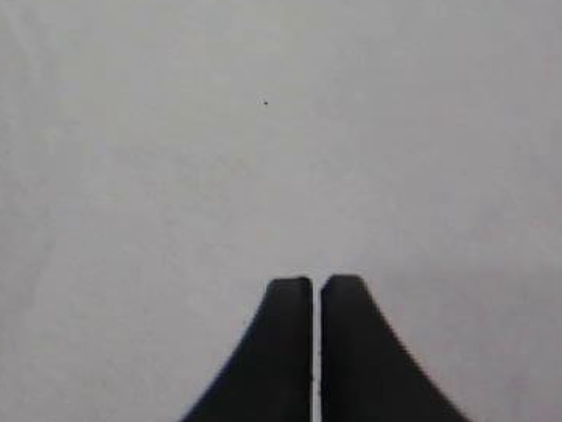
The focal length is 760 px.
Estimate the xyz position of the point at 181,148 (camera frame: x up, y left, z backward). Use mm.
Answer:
(21, 33, -258)

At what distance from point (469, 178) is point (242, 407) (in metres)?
0.182

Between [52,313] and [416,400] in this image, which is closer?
[416,400]

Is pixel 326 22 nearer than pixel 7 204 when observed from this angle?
No

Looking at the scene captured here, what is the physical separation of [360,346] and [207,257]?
13.8 cm

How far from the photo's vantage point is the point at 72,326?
222mm

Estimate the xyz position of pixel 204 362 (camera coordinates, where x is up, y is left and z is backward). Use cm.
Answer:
(-4.1, 2.1, -21.7)

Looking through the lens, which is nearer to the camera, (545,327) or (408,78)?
(545,327)

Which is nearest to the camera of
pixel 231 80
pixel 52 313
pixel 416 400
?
pixel 416 400

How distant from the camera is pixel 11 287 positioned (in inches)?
8.98

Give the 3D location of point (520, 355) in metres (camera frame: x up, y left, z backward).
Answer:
(-0.040, -0.067, -0.220)

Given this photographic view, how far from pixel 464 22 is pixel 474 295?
121 mm

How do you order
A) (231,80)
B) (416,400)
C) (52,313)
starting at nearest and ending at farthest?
(416,400) → (52,313) → (231,80)

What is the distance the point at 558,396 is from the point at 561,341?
0.016m

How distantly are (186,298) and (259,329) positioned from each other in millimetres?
123

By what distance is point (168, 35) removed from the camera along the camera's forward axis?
0.944 feet

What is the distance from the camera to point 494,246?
0.240 m

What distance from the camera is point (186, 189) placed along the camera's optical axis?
0.816 ft

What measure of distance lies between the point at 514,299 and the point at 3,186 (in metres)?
0.161

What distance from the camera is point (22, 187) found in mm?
247

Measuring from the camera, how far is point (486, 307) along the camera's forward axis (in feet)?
0.749

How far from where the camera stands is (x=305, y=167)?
0.836 feet

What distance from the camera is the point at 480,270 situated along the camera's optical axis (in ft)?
0.770
